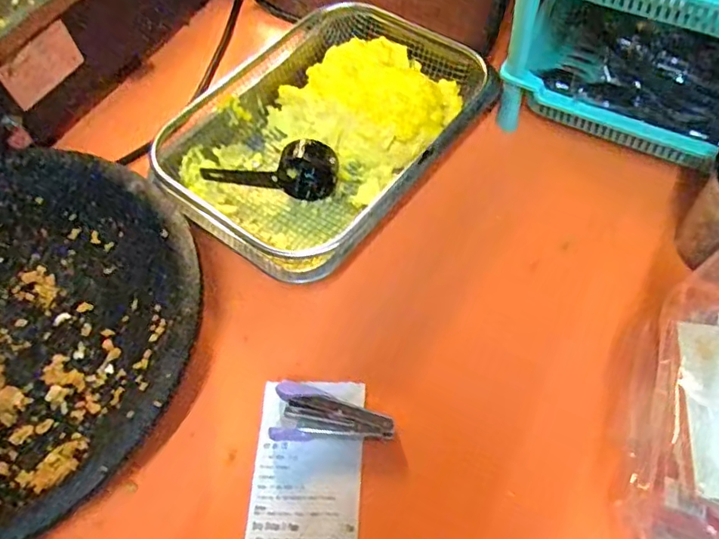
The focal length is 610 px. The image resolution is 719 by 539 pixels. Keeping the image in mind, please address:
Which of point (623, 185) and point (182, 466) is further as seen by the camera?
point (623, 185)

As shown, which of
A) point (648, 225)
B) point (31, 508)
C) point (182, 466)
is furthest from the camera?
point (648, 225)

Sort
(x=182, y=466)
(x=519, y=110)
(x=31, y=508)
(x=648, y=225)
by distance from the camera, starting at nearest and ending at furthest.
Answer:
(x=31, y=508)
(x=182, y=466)
(x=648, y=225)
(x=519, y=110)

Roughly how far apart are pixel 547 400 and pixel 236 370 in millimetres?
252

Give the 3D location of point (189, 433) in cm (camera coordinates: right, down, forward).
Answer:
(-13.1, 12.7, 47.6)

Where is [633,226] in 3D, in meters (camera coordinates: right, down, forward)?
(0.252, -0.039, 0.549)

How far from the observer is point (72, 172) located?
1.828 ft

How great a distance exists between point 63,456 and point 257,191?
28.5 cm

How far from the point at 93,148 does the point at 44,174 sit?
145 mm

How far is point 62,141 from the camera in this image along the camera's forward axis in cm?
65.8

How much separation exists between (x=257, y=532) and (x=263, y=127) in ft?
1.26

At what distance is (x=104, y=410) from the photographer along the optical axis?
442 millimetres

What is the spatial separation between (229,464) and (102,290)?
0.17 meters

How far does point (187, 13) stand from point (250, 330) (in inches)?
16.29

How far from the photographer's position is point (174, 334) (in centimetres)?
45.1

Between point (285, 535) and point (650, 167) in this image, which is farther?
point (650, 167)

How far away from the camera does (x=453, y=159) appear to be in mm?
611

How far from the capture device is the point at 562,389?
18.65 inches

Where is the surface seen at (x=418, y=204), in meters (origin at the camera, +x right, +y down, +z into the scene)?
(0.057, -0.063, 0.585)

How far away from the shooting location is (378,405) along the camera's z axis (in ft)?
1.56

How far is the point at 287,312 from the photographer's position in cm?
52.7

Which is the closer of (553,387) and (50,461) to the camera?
(50,461)

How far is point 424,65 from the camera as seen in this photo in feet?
2.07
